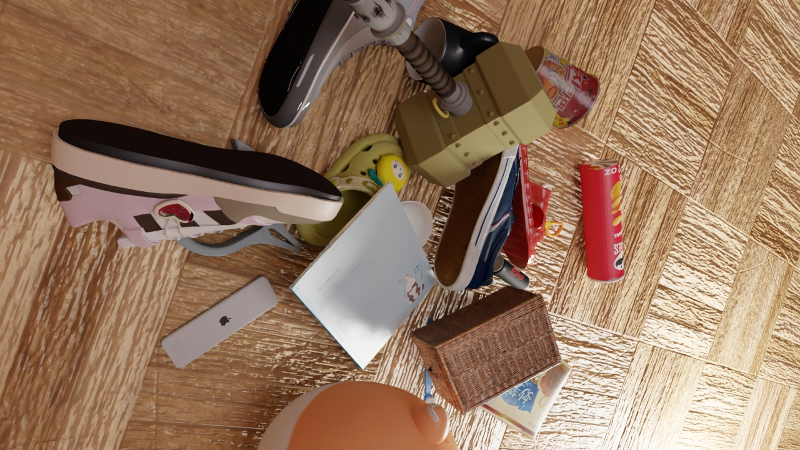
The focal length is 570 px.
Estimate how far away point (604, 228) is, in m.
1.020
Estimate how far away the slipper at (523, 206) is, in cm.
90.3
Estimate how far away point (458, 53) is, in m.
0.729
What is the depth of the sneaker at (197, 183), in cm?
61.3
